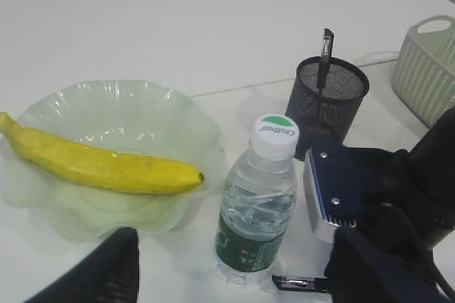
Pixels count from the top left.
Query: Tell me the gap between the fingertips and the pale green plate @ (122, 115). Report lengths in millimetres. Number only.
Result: 397
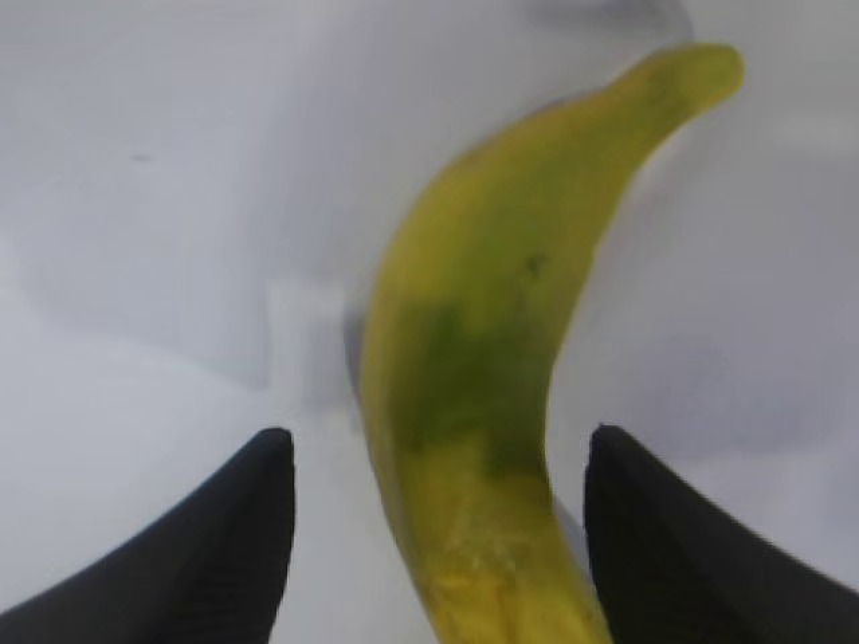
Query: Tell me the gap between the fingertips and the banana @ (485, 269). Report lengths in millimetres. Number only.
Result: 39
